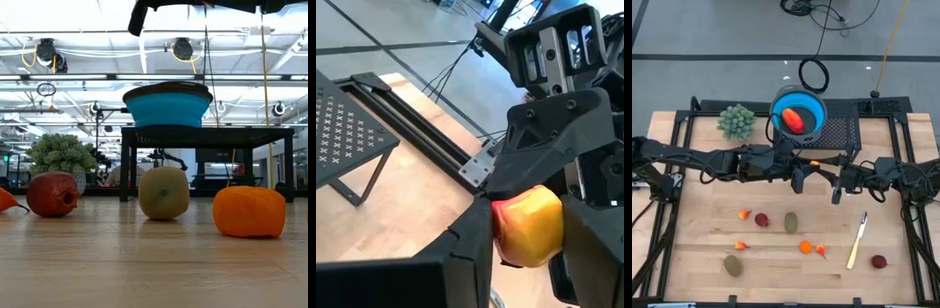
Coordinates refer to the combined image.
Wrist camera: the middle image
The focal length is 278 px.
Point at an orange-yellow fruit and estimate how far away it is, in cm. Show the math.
Location: (525, 224)
Endpoints: (526, 191), (531, 267)
Size in the image = sqrt((531 - 526)^2 + (267 - 191)^2) = 76 px
True size ≈ 2.6 cm
Distance = focal length * true size / size in the image = 278 * 2.6 / 76 = 9.5 cm
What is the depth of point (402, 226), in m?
0.424
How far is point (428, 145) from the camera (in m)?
0.568
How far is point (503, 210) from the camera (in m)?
0.095
